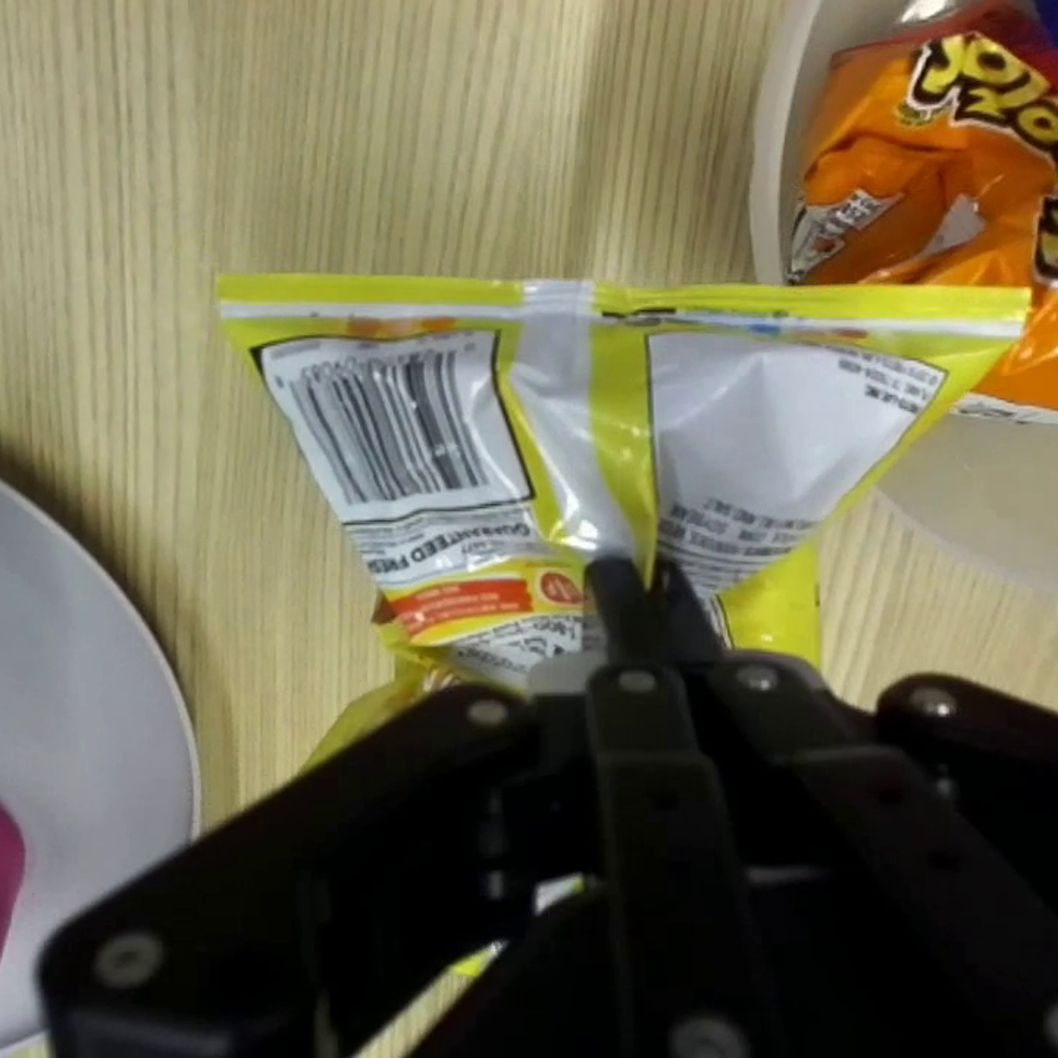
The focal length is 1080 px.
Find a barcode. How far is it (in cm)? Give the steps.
Position in the image: (382, 409)
Edges: (313, 439), (463, 416)
Apparent size = sqrt((463 - 313)^2 + (439 - 416)^2) = 152 px
Real size ≈ 2.3 cm
Depth = focal length * real size / apparent size = 1080 * 2.3 / 152 = 16.3 cm
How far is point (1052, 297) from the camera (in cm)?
21.5
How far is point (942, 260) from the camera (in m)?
0.223
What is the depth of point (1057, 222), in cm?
21.3
